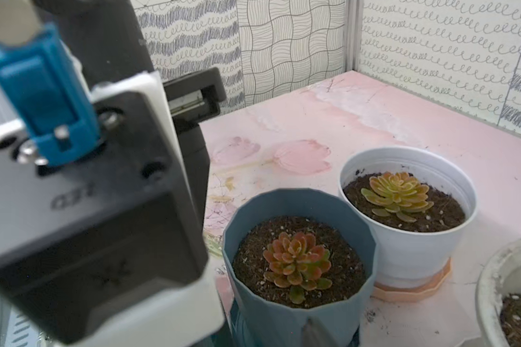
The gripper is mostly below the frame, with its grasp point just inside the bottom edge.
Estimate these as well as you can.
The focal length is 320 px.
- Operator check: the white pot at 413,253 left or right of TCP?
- Right
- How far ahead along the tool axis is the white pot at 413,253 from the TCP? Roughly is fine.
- Approx. 17 cm
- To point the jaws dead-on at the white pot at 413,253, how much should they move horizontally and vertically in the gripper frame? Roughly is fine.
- 18 cm right / 13 cm down
